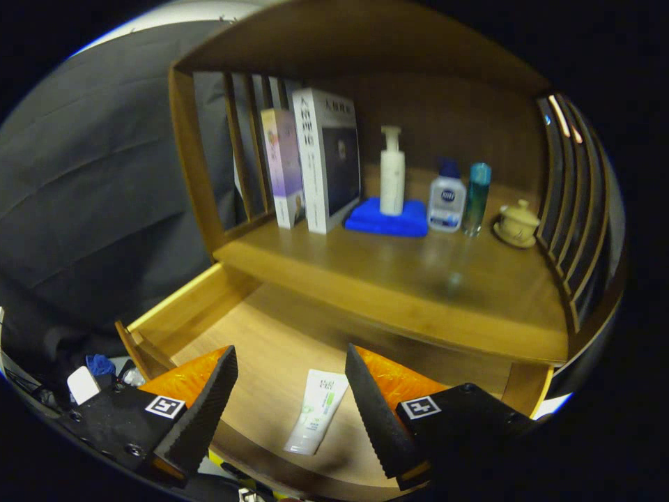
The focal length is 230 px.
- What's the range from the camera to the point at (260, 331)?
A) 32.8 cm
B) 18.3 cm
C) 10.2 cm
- A
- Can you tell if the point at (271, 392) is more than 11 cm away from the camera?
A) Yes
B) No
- A
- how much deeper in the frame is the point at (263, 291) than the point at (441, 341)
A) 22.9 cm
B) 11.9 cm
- A
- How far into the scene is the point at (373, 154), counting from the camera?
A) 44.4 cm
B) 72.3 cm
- A
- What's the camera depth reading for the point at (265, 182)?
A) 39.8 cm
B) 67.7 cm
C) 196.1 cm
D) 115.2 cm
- A
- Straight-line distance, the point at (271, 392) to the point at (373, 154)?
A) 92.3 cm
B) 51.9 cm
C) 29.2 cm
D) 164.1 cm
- B
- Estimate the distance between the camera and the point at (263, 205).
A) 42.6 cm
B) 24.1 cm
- A
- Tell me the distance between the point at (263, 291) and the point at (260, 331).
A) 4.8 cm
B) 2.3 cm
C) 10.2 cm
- C
